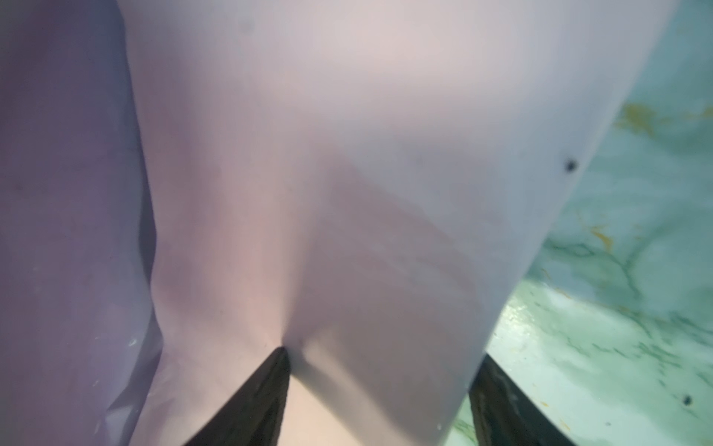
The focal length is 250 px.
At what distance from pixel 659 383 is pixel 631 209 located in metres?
0.070

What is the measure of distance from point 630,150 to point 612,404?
10.4cm

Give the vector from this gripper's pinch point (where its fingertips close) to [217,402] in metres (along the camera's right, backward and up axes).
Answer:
(-0.080, -0.033, -0.038)

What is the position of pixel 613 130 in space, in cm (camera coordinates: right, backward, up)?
(8.8, -9.1, 3.0)

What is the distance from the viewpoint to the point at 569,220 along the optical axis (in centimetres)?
10.3

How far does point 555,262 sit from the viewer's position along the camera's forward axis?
0.109m

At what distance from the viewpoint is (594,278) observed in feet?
0.340

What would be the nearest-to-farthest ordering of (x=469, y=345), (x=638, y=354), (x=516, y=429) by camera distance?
(x=516, y=429)
(x=469, y=345)
(x=638, y=354)

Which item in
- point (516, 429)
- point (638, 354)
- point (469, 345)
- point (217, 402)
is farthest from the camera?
point (217, 402)

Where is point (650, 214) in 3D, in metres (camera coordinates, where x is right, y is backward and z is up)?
(0.102, -0.091, 0.001)

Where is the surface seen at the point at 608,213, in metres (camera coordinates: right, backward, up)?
(0.092, -0.097, 0.002)

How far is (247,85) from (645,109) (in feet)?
0.427

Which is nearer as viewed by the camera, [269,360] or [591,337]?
[269,360]

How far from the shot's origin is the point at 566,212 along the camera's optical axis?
0.337ft

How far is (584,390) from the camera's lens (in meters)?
0.115

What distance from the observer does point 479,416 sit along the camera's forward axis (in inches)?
3.23

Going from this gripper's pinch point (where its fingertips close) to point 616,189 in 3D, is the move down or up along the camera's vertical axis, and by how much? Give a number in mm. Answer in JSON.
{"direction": "up", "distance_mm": 61}

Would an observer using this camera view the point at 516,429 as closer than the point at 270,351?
Yes

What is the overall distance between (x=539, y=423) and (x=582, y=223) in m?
0.075

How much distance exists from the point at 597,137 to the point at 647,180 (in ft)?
0.071

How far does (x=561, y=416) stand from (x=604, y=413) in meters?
0.018

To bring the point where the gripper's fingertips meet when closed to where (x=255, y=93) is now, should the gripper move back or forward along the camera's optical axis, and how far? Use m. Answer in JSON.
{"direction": "back", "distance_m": 0.026}

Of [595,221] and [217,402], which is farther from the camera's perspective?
[217,402]

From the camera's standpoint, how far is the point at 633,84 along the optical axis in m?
0.086

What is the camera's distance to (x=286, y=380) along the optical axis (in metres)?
0.093

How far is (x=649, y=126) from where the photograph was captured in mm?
86

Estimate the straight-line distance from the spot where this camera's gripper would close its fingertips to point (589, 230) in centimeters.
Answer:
9.9
